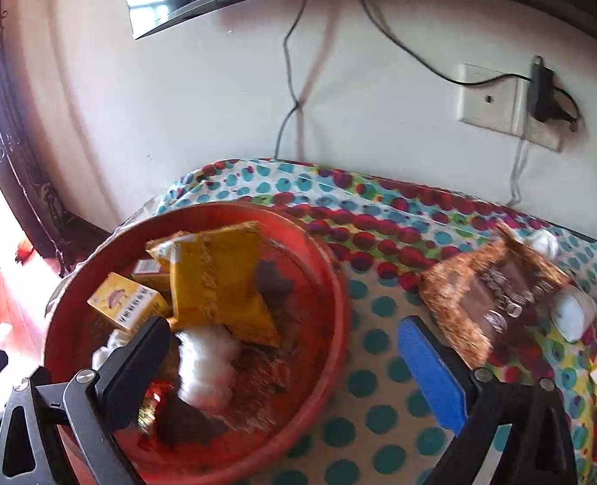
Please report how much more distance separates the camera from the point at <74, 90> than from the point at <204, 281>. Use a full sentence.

From the camera, the point at <74, 90> is more distant than the point at <204, 281> by 42.8 cm.

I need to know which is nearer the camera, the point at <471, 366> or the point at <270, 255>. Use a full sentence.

Between the point at <471, 366> and the point at <270, 255>, the lens is nearest to the point at <471, 366>.

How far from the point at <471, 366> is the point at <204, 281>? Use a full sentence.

Measured in 3D, the distance from the point at <204, 281> to the point at <471, 366> is 22.4 cm.

